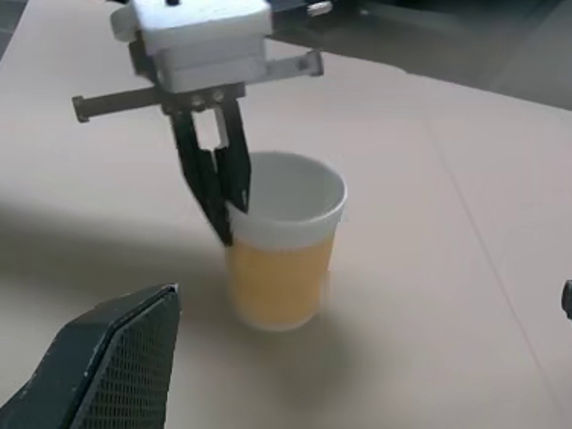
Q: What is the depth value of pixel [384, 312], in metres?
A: 0.378
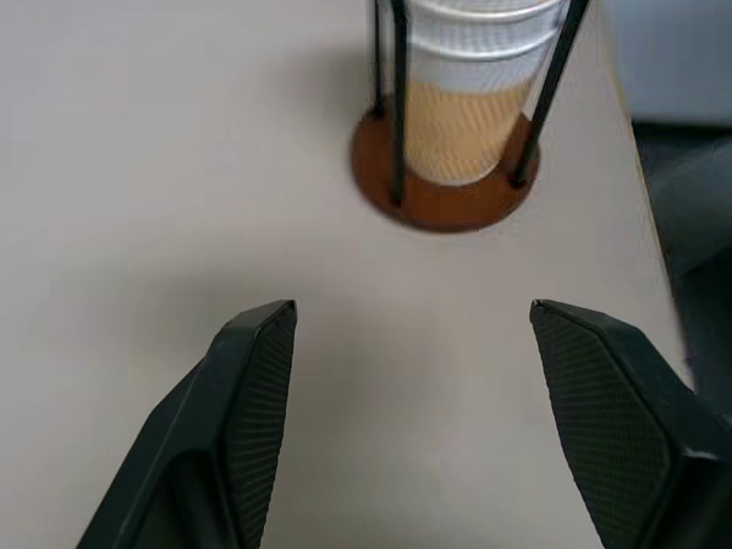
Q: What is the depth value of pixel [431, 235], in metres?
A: 0.247
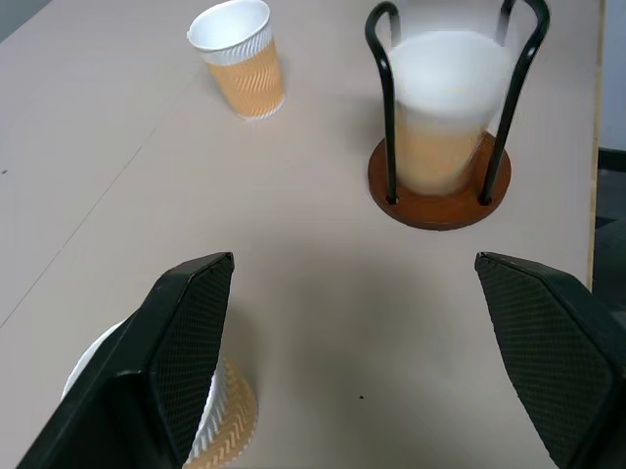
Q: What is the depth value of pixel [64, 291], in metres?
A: 0.314
